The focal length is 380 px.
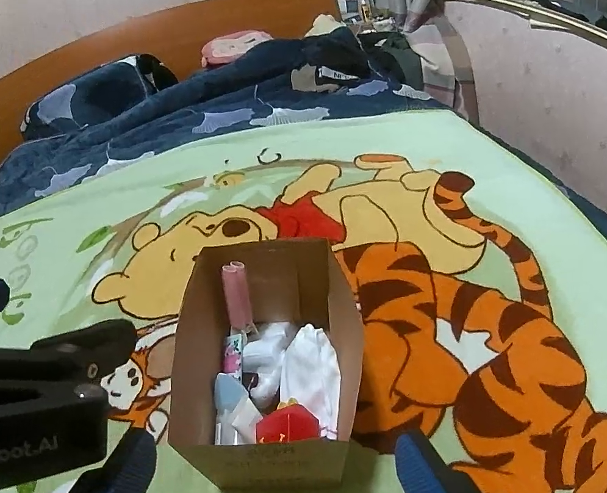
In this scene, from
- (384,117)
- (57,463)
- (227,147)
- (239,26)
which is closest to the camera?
(57,463)

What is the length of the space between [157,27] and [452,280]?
5.563 feet

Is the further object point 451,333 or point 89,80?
point 89,80

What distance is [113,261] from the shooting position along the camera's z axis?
673 mm

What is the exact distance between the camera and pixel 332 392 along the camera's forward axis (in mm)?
358

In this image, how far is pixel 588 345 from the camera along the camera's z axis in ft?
1.50

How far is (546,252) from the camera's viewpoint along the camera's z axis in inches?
24.24

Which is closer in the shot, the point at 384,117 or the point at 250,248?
the point at 250,248

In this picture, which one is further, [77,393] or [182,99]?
[182,99]

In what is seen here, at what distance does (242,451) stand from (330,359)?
0.466ft

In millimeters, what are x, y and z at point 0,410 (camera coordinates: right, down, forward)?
(-66, 31, 55)

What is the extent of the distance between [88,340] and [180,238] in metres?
0.61

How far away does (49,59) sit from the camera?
1.33m

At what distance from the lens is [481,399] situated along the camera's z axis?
1.359ft

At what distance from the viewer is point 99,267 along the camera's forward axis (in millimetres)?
664

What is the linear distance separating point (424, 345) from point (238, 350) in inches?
9.89

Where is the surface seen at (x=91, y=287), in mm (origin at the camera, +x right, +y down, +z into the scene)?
(-397, 62, 624)

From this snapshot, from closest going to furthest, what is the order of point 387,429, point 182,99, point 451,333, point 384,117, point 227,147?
1. point 387,429
2. point 451,333
3. point 227,147
4. point 384,117
5. point 182,99

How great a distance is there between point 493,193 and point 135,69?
59.40 inches

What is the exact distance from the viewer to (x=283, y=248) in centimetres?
42.2

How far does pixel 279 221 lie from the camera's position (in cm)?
70.5

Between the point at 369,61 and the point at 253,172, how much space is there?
101.4 centimetres

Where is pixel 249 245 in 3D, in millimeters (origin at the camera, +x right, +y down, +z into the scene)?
(-60, -2, 419)
